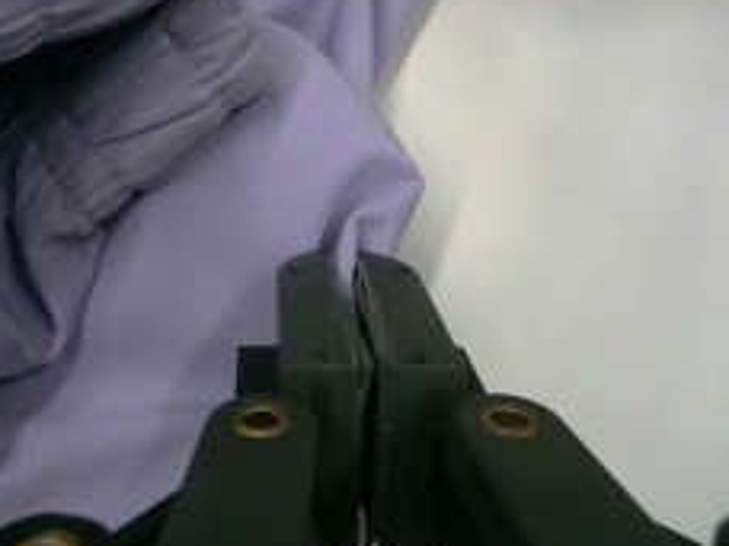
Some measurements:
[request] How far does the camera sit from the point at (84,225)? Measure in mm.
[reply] ~104 mm
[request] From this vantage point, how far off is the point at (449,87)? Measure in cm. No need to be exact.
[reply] ~15 cm
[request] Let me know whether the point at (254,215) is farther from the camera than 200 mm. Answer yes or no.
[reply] No
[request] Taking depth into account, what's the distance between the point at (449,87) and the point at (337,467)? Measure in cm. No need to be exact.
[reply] ~9 cm
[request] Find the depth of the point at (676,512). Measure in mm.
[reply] ~119 mm
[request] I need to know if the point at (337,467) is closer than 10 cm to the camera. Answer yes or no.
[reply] Yes
